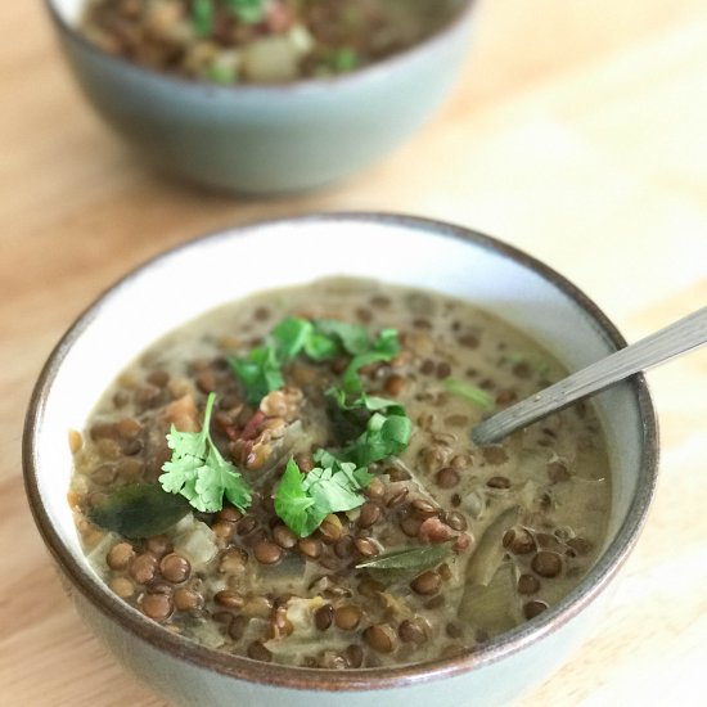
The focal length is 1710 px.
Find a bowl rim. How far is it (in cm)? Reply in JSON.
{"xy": [356, 675], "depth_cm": 35.6}
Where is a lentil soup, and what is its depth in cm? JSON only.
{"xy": [340, 480], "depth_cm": 41.3}
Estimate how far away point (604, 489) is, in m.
0.423
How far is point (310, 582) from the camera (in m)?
0.404
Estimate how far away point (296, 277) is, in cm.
48.6
